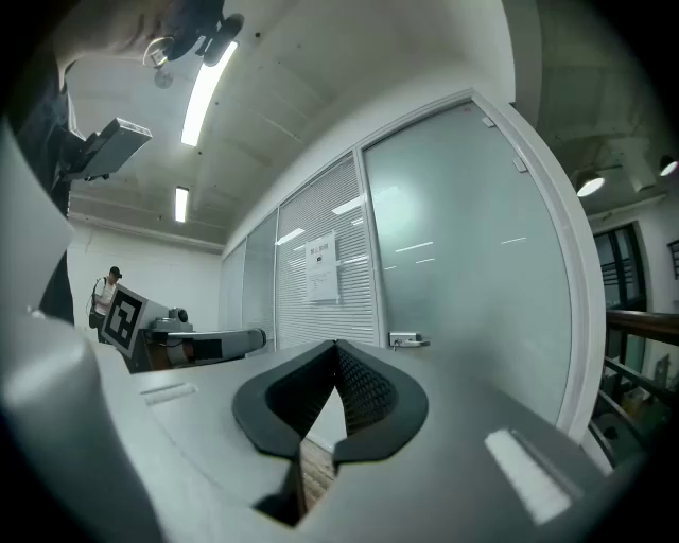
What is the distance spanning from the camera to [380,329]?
750 mm

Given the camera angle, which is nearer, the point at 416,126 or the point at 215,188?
the point at 416,126

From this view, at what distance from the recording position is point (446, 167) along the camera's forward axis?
2.078ft

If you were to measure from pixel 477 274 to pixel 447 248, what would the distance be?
16.9 centimetres

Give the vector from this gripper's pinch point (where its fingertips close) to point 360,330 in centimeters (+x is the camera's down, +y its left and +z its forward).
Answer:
(28.8, -11.2, 72.2)

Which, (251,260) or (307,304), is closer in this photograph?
(307,304)

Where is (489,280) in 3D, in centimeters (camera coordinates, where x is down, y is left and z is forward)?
(5.1, -58.3, 49.2)

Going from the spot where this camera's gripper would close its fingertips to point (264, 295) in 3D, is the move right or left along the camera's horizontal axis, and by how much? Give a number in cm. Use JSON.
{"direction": "left", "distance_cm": 82.3}

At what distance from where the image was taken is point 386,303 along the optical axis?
0.789m

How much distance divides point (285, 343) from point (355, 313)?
800mm

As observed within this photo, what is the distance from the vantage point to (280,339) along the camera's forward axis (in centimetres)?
133.3

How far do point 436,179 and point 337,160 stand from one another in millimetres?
782

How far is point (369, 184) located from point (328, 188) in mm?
366

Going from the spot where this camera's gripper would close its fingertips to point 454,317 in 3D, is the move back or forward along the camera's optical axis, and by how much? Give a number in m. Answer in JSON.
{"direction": "forward", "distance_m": 0.463}

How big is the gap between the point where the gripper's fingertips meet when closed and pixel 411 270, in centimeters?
71.0

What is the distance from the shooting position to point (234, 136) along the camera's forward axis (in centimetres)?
180.6

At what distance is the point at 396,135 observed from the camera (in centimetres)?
83.7

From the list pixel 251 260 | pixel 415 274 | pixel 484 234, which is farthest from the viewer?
pixel 251 260

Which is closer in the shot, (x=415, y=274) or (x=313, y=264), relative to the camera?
(x=415, y=274)

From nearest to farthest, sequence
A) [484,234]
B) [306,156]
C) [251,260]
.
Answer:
[484,234]
[306,156]
[251,260]

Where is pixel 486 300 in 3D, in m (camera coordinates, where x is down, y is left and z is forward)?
(0.130, -0.570, 0.492)

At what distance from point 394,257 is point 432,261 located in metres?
0.193

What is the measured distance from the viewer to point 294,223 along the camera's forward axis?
1.407m

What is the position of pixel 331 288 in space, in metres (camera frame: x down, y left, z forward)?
(0.136, 0.058, 0.998)

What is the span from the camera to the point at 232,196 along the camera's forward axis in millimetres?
3084

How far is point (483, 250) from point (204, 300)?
5.249m

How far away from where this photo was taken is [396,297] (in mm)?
762
